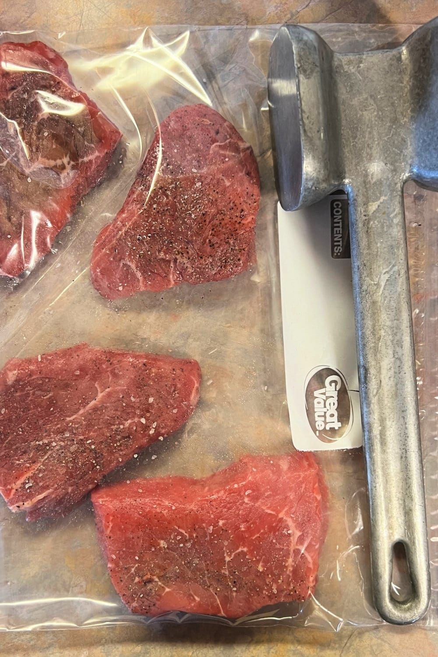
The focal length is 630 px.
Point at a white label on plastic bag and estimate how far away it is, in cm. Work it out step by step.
Location: (319, 327)
Opposite edges: (313, 205), (325, 447)
Size in the image = sqrt((325 - 313)^2 + (447 - 205)^2) = 242 px
Real size ≈ 11.0 cm
Depth = focal length * real size / size in the image = 630 * 11.0 / 242 = 28.6 cm
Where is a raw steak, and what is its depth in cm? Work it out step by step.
Location: (215, 537)
Opposite edges: (105, 554), (323, 519)
Size in the image = sqrt((323 - 105)^2 + (554 - 519)^2) = 221 px
Real size ≈ 9.7 cm
Depth = focal length * real size / size in the image = 630 * 9.7 / 221 = 27.7 cm
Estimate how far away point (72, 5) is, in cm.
29.5
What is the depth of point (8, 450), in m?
0.278
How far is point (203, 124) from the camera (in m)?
0.278
